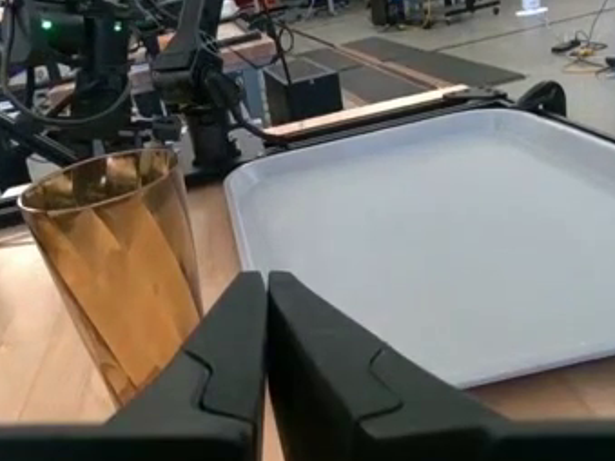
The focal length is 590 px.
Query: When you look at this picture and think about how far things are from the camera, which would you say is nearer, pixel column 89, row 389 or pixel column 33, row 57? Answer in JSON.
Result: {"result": "pixel column 89, row 389"}
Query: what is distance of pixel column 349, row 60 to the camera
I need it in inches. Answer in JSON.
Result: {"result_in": 180.4}
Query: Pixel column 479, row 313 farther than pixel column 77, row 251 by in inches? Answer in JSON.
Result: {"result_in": 5.5}
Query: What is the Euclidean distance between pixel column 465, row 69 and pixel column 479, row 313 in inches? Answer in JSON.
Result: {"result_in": 149.8}
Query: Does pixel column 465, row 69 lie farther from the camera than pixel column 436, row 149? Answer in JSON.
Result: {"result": true}
